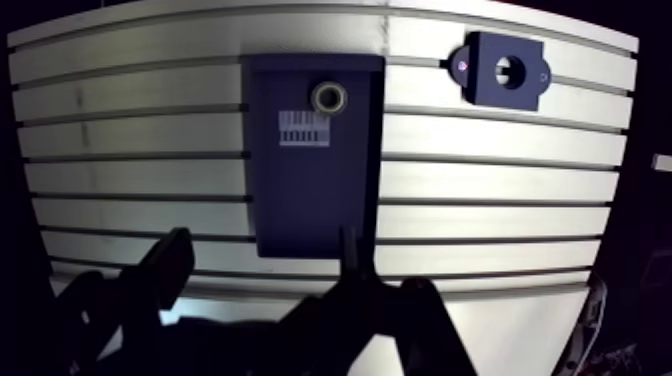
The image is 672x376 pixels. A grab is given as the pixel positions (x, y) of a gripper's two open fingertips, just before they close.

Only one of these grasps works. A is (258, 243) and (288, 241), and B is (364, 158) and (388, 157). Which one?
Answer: B

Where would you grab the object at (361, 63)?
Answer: [[362, 162], [389, 163]]

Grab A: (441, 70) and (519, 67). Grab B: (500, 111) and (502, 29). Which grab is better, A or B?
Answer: B

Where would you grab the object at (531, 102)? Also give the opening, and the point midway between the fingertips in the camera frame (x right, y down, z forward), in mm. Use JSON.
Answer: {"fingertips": [[498, 112], [504, 28]], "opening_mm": 90, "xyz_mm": [176, -132, 353]}

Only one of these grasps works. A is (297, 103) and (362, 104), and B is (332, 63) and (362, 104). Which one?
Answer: A

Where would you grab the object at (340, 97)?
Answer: [[302, 96], [357, 100]]

